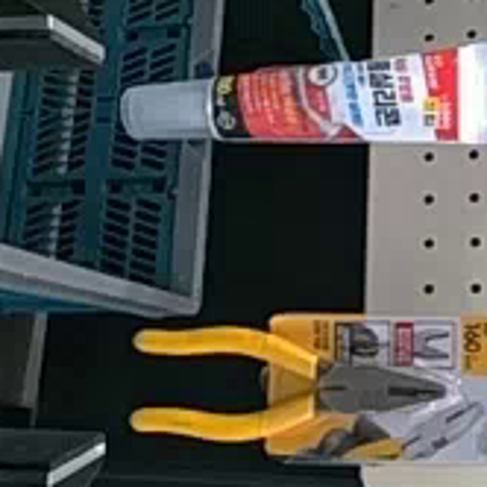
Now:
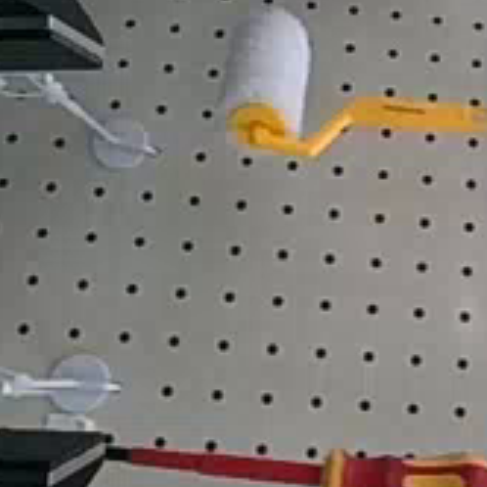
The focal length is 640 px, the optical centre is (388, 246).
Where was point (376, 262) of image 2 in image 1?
out of view
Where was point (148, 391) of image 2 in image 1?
out of view
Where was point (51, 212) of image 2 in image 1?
out of view
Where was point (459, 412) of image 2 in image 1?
out of view
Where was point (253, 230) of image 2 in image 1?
out of view
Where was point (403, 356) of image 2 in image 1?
out of view
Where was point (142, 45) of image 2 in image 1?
out of view
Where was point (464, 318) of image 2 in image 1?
out of view
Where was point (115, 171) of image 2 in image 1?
out of view
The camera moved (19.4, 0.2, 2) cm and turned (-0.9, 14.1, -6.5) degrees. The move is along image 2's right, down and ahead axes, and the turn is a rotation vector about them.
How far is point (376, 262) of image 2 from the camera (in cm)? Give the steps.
Match in image 1: out of view, so can't triangulate
Estimated depth ≈ 40.4 cm
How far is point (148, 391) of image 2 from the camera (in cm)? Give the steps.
Match in image 1: out of view, so can't triangulate
Estimated depth ≈ 37.0 cm
